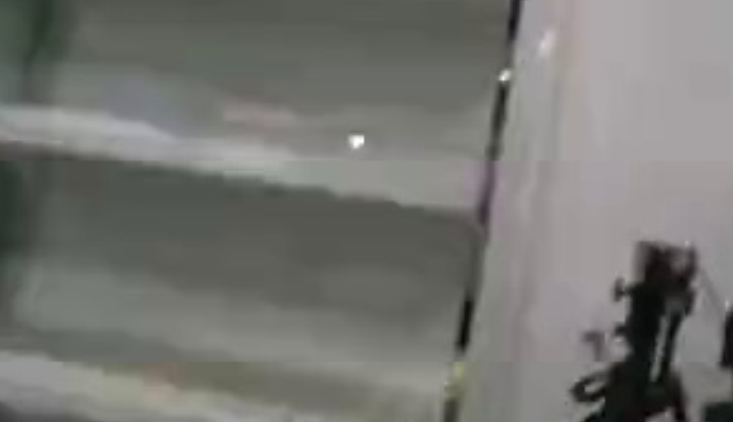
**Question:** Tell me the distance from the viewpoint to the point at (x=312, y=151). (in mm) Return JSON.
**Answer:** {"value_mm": 1539}

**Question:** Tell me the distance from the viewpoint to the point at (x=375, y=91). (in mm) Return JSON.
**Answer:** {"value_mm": 1524}

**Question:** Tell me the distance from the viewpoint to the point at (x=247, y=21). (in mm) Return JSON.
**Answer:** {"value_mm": 1586}

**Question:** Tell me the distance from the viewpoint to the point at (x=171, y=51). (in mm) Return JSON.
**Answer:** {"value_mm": 1615}

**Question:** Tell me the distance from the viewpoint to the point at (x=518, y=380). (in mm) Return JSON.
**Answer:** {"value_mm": 1507}

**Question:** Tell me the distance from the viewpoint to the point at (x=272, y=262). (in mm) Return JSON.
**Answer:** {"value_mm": 1510}

